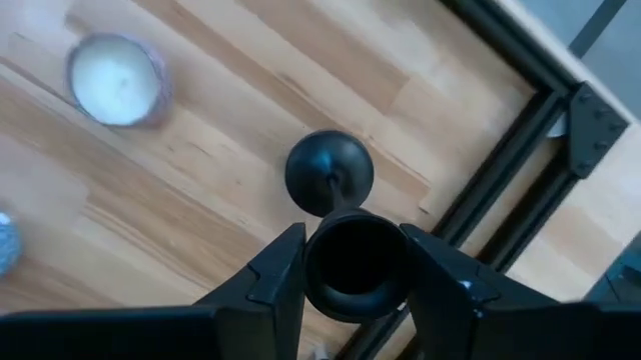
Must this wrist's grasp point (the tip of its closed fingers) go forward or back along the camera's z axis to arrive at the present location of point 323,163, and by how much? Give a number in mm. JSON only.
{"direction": "forward", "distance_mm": 133}

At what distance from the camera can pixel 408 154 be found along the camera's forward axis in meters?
0.28

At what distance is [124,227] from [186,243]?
5.0 centimetres

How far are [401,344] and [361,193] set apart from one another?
17.1 centimetres

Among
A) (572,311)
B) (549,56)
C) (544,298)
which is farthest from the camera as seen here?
(549,56)

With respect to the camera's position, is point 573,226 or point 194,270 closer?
point 194,270

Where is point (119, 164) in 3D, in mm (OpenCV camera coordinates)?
(-164, -12, 253)

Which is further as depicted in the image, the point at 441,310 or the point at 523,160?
the point at 523,160

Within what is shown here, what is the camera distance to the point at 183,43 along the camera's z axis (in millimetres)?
242

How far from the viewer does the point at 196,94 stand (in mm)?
250

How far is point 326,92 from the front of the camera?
0.26m

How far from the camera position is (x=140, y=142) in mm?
252

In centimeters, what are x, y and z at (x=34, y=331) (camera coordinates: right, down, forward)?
(-3.1, 1.6, 3.4)

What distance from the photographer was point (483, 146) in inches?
11.52

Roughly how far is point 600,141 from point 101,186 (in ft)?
1.39

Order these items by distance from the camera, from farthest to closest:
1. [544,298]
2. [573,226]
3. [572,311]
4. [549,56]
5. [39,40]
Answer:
1. [573,226]
2. [549,56]
3. [39,40]
4. [544,298]
5. [572,311]

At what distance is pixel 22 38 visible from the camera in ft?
0.74

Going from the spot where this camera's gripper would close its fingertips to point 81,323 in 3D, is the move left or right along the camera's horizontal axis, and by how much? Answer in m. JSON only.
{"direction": "left", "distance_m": 0.036}

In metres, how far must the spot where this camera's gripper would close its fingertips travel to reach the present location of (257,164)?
0.18

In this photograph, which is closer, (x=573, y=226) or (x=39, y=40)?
(x=39, y=40)

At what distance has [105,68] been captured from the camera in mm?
213

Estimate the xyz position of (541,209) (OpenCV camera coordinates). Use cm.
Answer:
(19.8, 2.8, 29.7)

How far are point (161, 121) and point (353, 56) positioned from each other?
159mm

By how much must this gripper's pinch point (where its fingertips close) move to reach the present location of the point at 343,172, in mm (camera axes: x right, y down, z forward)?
(2, -24, 136)

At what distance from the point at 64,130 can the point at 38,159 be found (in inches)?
1.20

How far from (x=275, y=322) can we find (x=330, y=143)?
0.20 m

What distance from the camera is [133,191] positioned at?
10.19 inches
